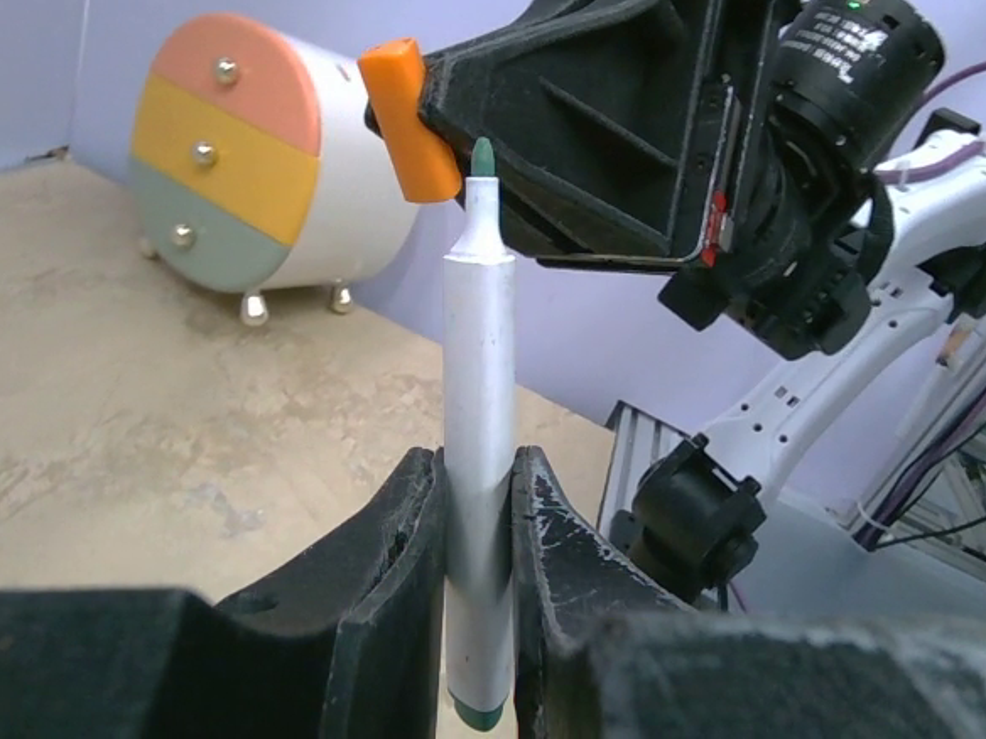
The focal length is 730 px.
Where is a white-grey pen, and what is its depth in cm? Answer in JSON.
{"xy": [476, 258], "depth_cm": 12.0}
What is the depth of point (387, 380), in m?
0.72
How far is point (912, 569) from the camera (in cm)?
79.8
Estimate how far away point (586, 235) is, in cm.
18.1
